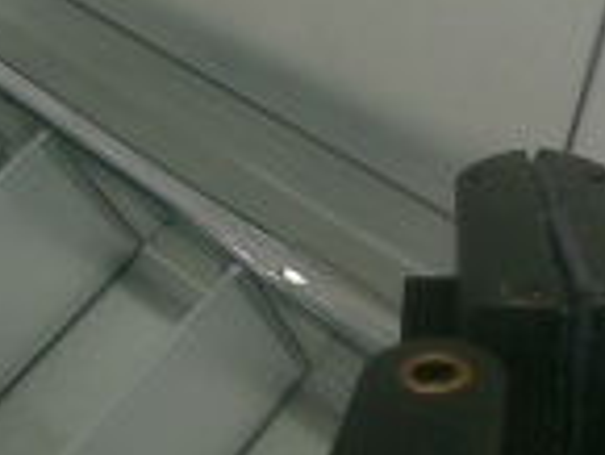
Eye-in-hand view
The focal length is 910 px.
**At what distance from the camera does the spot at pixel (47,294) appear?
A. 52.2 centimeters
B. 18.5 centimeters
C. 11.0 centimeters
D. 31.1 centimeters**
B

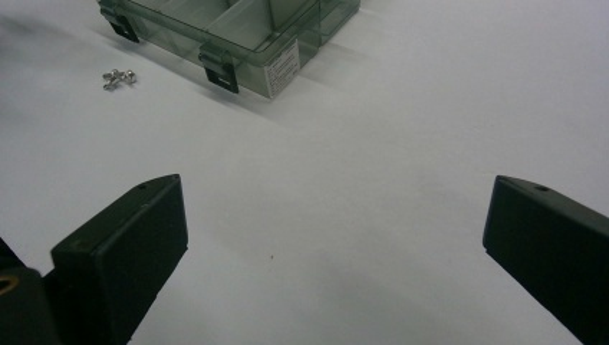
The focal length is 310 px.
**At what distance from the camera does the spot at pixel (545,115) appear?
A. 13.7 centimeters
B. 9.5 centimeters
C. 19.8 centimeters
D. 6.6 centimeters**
C

